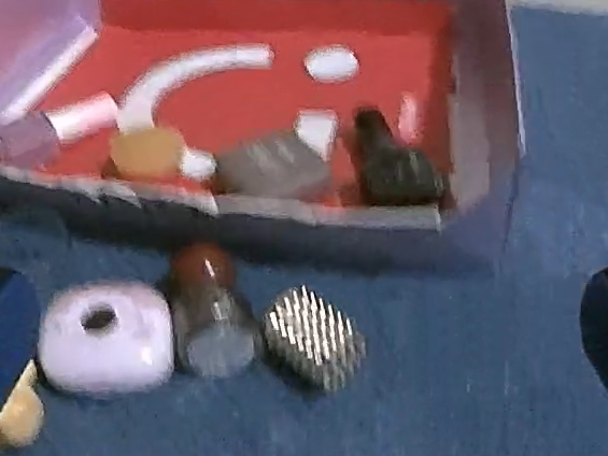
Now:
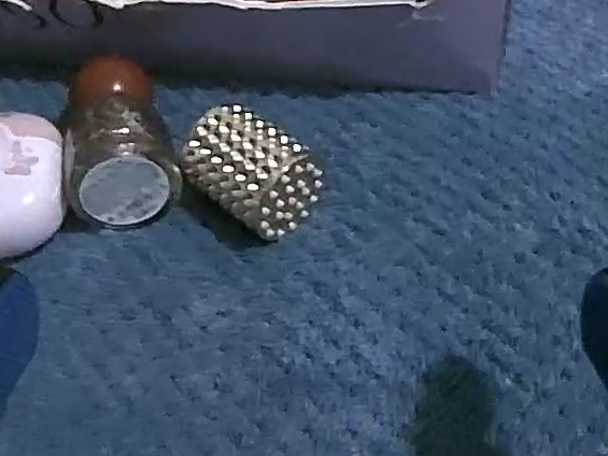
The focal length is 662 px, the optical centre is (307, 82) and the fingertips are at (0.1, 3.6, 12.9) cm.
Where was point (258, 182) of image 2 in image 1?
[320, 353]
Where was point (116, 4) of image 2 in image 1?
[210, 209]
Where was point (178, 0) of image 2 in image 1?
[258, 207]
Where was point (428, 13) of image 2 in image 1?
[450, 230]
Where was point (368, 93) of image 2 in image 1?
[399, 273]
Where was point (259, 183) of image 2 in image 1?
[321, 354]
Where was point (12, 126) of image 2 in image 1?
[133, 299]
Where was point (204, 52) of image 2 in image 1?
[274, 239]
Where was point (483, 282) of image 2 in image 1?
[479, 421]
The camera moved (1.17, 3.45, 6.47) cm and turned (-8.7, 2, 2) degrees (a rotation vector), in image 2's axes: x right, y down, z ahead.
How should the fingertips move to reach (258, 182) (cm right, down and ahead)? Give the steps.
Same point in image 1: (320, 353)
Lens distortion: too large to triangulate
Depth ≈ 15.7 cm
Right of the camera = (x - centre x) × depth / focal length = (258 - 307) × 15.7 / 662 = -1.2 cm
Down from the camera = (y - centre y) × depth / focal length = (182 - 82) × 15.7 / 662 = 2.4 cm
From the fingertips = (right, down, depth) - fingertips = (-1.2, 2.4, 15.7) - (0.1, 3.6, 12.9) = (-1.3, -1.2, 2.8) cm
Between the fingers? no
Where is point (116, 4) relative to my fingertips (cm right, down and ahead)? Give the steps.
Same point in image 1: (210, 209)
Lens distortion: small
Corrected for the turn = (210, 209) rotated by (8.7, -2, -2) degrees = (191, 111)
Disparity in y = 111 - 4 = 107 px
Pixels from centre = 111 - 82 = 29 px
Depth = (focal length × move down - pixels from centre × move ahead) / disparity = (662 × 3.45 - 29 × 6.47) / 107 = (2283.9 - 187.63) / 107 = 2096.27 / 107 = 19.6 cm
Right of the camera ≈ -5.8 cm
Down from the camera ≈ -2.4 cm
From the fingertips = (right, down, depth) - fingertips = (-5.8, -2.4, 19.6) - (0.1, 3.6, 12.9) = (-5.9, -6.0, 6.7) cm
Between the fingers? no
